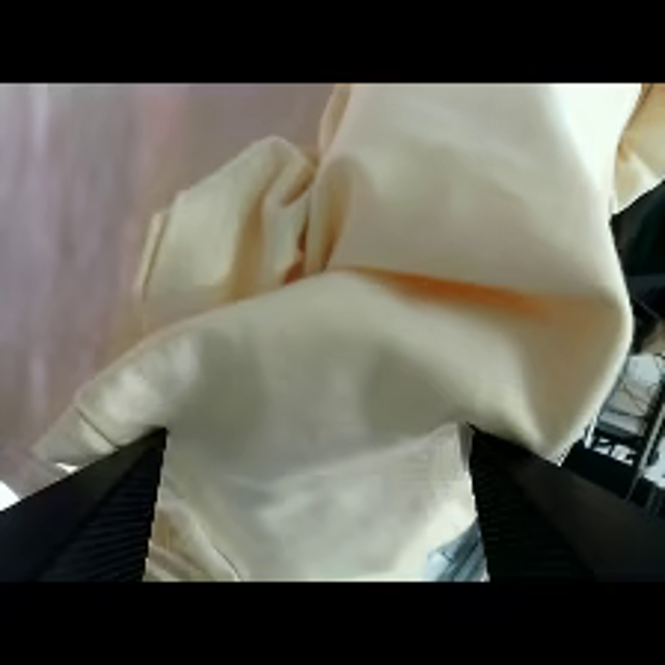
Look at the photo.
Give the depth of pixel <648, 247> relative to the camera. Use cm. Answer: I'd estimate 82.9 centimeters.
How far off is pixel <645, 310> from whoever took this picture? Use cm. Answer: It's roughly 89.7 centimeters from the lens.
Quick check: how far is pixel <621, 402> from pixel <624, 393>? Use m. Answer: About 0.044 meters apart.
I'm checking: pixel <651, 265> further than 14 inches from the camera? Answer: yep
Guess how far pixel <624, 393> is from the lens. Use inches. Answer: 130.0 inches, roughly.
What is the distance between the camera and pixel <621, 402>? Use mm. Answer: I'd say 3304 millimeters.
